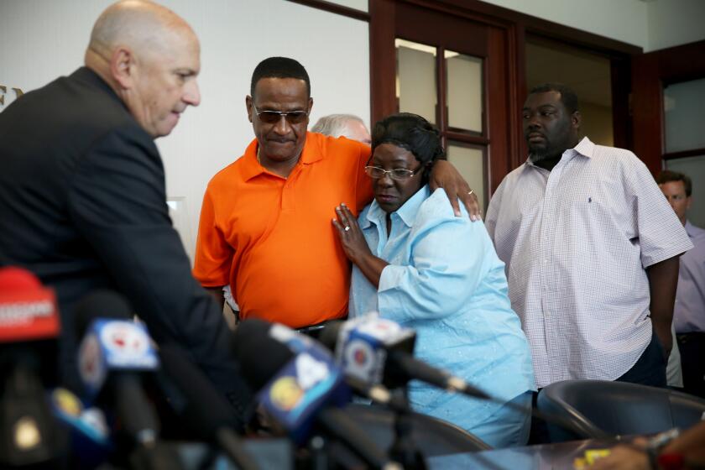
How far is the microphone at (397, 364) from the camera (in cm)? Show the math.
Opposite edges: (319, 335), (493, 397)
Real span across the line of sight ≈ 21.8 cm
Span in pixels = √((493 - 319)² + (397 - 335)²) = 185 px
Focal length ≈ 820 px
Depth = focal length × real span / span in pixels = 820 × 21.8 / 185 = 96.6 cm
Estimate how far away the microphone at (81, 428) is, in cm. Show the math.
Opposite edges: (63, 388), (91, 469)
Real span across the line of sight ≈ 8.7 cm
Span in pixels = √((91 - 63)² + (469 - 388)²) = 86 px
Depth = focal length × real span / span in pixels = 820 × 8.7 / 86 = 83.0 cm
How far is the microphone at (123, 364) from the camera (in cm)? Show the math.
Opposite edges: (101, 291), (141, 469)
Real span across the line of sight ≈ 17.7 cm
Span in pixels = √((141 - 101)² + (469 - 291)²) = 182 px
Depth = focal length × real span / span in pixels = 820 × 17.7 / 182 = 79.7 cm
